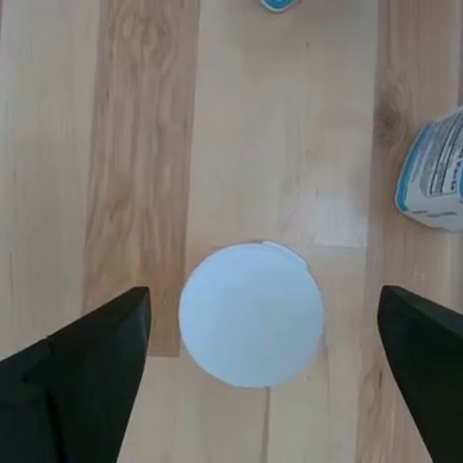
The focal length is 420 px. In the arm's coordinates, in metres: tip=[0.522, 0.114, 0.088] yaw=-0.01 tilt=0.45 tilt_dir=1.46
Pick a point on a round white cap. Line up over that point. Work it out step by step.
Round white cap: at (250, 301)
Going straight down, the gripper lands at: (260, 300)
Offset right in the image ≈ -0.004 m
Offset up in the image ≈ 0.000 m
Image right, in the arm's axes = (cos(yaw), sin(yaw)) = (cos(-0.01), sin(-0.01)) = (1.000, -0.010)
Image up, in the arm's axes = (-sin(yaw), cos(yaw)) = (0.010, 1.000)
Move = offset right × image right + offset up × image up = -0.004 × (1.000, -0.010) + 0.000 × (0.010, 1.000) = (-0.004, 0.000) m
Goal = tip + move = (0.522, 0.114) + (-0.004, 0.000) = (0.518, 0.114) m
Distance to move = √((-0.004)² + 0.000²) = 0.004 m
Lined up already (within 0.02 m)? 0.004 < 0.02, so yes
